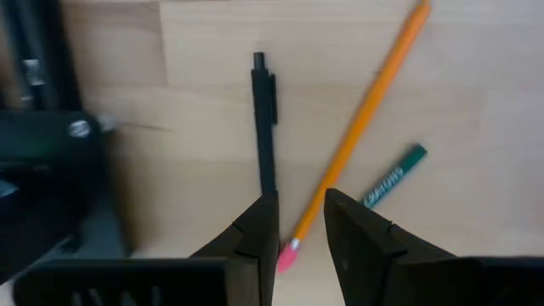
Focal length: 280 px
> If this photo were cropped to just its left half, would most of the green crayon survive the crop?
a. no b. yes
a. no
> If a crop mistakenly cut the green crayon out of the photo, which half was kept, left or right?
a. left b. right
a. left
